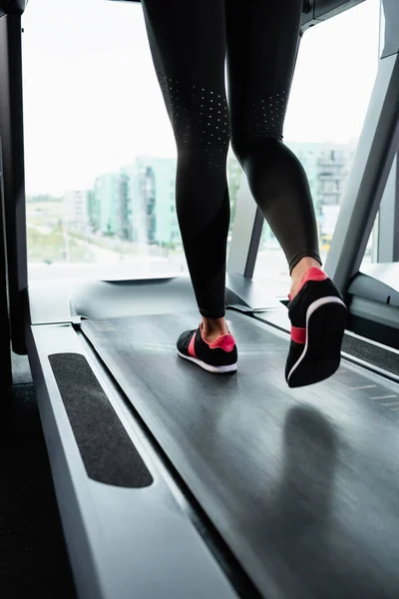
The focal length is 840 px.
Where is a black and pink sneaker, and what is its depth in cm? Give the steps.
Pixel: (315, 330)
Edge pixels: (308, 383), (322, 272)
Apparent span = sqrt((322 - 308)^2 + (383 - 272)^2) = 112 px
Real span ≈ 21.2 cm
Depth = focal length * real span / apparent span = 840 * 21.2 / 112 = 159.0 cm
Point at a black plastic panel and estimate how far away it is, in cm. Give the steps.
Pixel: (97, 425)
Edge pixels: (59, 353), (130, 487)
Apparent span = sqrt((130 - 59)^2 + (487 - 353)^2) = 152 px
Real span ≈ 28.2 cm
Depth = focal length * real span / apparent span = 840 * 28.2 / 152 = 155.8 cm
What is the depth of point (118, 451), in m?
1.482
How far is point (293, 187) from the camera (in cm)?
166.6
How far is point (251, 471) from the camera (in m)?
1.456
